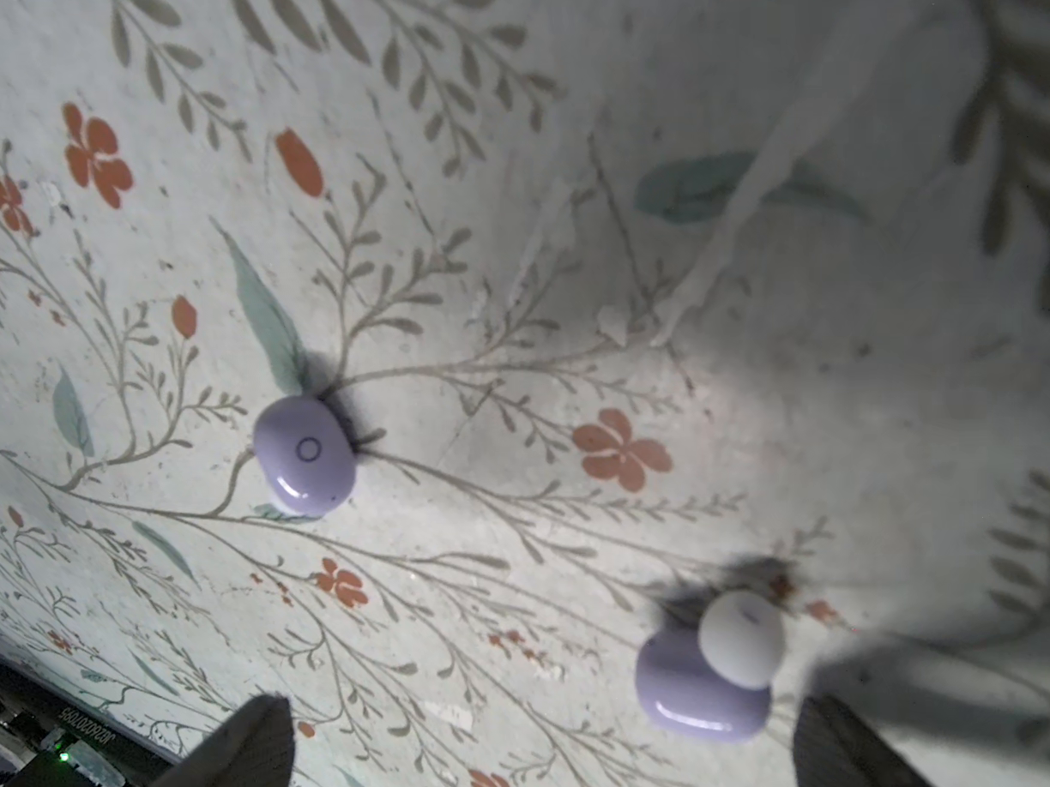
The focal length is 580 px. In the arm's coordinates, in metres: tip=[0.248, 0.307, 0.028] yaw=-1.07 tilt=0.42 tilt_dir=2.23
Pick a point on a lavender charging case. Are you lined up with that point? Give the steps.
Lavender charging case: pixel (691, 702)
Where the gripper would land: (595, 632)
Gap right in the image: about 0.020 m
Gap up in the image: about 0.010 m, after correcting for the viewing angle (in raw pixels, the point is below the landing spot)
Image right, in the arm's axes = (cos(yaw), sin(yaw)) = (cos(-1.07), sin(-1.07)) = (0.480, -0.877)
Image up, in the arm's axes = (-sin(yaw), cos(yaw)) = (0.877, 0.480)
Move = gap right * image right + gap up * image up = 0.020 * (0.480, -0.877) + 0.010 * (0.877, 0.480) = (0.018, -0.013) m
New position = tip + move = (0.248, 0.307) + (0.018, -0.013) = (0.266, 0.294) m
Distance to move = sqrt(0.018^2 + (-0.013)^2) = 0.022 m
Lined up (within 0.02 m)? 0.022 >= 0.02, so no
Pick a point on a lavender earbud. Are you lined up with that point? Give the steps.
Lavender earbud: pixel (303, 448)
Where the gripper would land: (595, 632)
Gap right in the image: about -0.051 m
Gap up in the image: about 0.035 m
Image right, in the arm's axes = (cos(yaw), sin(yaw)) = (cos(-1.07), sin(-1.07)) = (0.480, -0.877)
Image up, in the arm's axes = (-sin(yaw), cos(yaw)) = (0.877, 0.480)
Move = gap right * image right + gap up * image up = -0.051 * (0.480, -0.877) + 0.035 * (0.877, 0.480) = (0.006, 0.062) m
New position = tip + move = (0.248, 0.307) + (0.006, 0.062) = (0.254, 0.369) m
Distance to move = sqrt(0.006^2 + 0.062^2) = 0.062 m
Lined up (within 0.02 m)? 0.062 >= 0.02, so no
